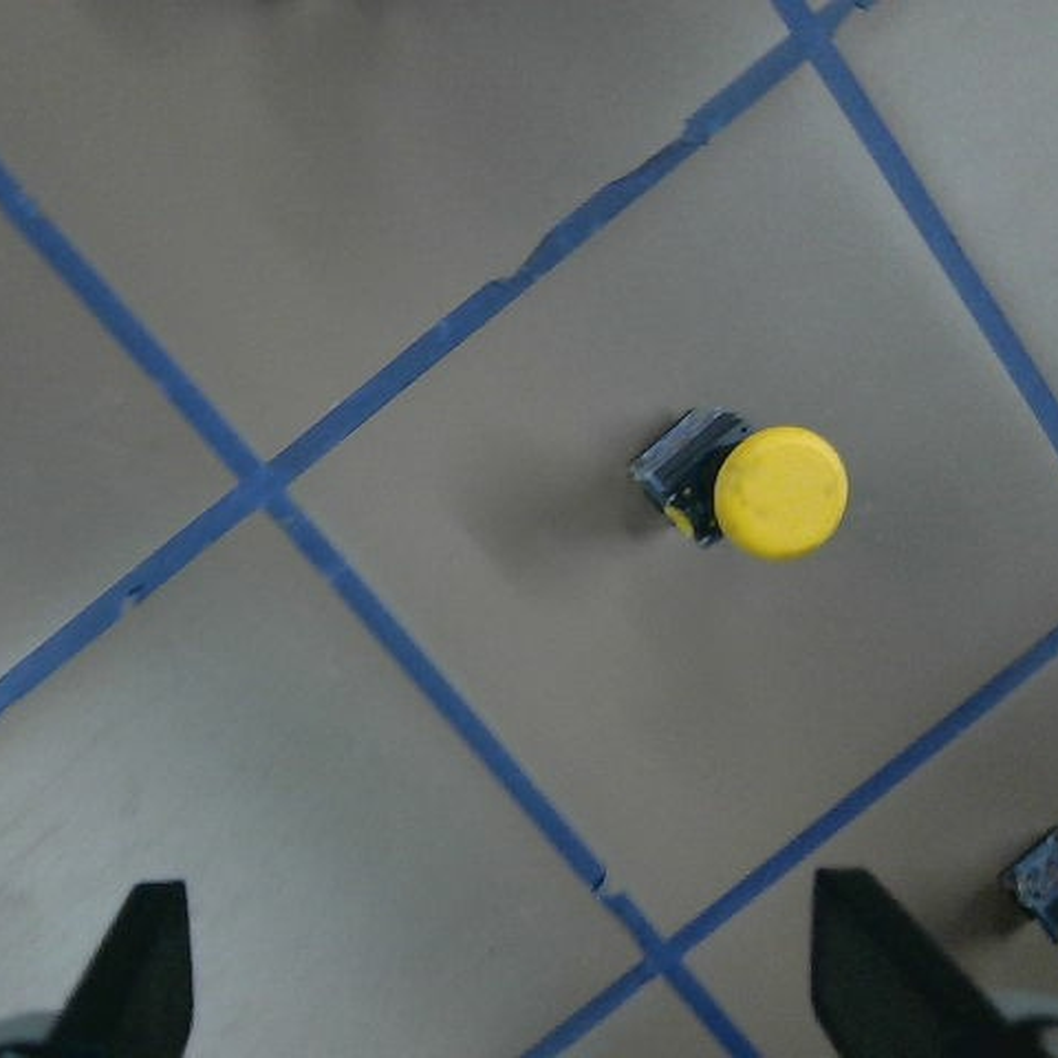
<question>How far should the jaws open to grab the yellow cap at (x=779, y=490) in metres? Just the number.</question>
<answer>0.035</answer>
